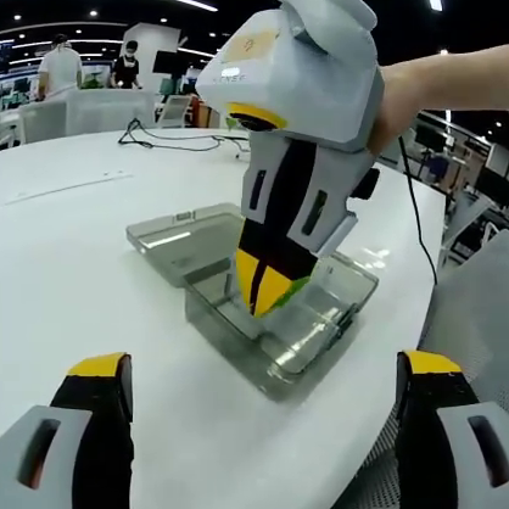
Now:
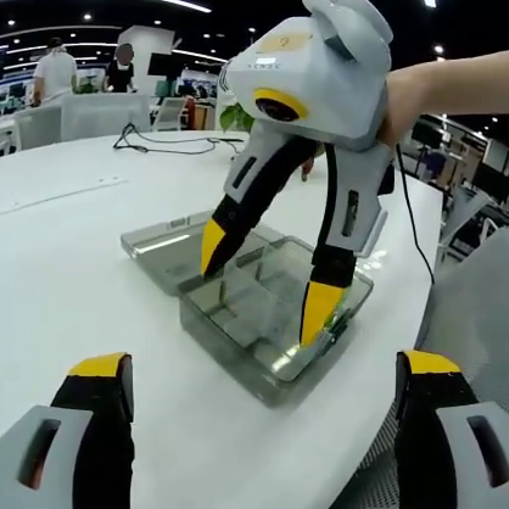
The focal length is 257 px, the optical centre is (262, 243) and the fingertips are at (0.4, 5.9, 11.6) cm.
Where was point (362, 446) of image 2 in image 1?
[365, 443]
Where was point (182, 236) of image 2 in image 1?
[188, 232]
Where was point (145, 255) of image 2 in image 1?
[152, 249]
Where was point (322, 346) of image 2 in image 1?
[327, 340]
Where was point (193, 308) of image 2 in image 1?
[200, 299]
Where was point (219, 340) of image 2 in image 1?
[226, 332]
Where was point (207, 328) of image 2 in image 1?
[214, 319]
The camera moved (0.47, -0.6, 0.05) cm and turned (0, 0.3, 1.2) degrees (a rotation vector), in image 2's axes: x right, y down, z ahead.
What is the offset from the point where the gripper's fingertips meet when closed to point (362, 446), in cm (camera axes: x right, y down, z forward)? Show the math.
Match in image 1: (365, 443)
Lens distortion: too large to triangulate
Estimated depth ~ 13.8 cm
Right of the camera ~ 7.6 cm
Down from the camera ~ 15.5 cm
Offset = (right, down, depth) - fingertips = (7.6, 15.5, 13.8) - (0.4, 5.9, 11.6) = (7.2, 9.6, 2.2) cm
Between the fingers? no
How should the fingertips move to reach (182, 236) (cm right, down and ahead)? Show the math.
Match in image 1: (188, 232)
Lens distortion: small
With the camera's turn undone = (188, 232) rotated by (0, -0.3, -1.2) degrees = (186, 234)
Disparity in x = 186 - 182 = 4 px, too small to triangulate
Estimated depth ~ 29.4 cm
Right of the camera ~ -9.5 cm
Down from the camera ~ -0.7 cm
Offset = (right, down, depth) - fingertips = (-9.5, -0.7, 29.4) - (0.4, 5.9, 11.6) = (-9.9, -6.6, 17.8) cm
Between the fingers? no
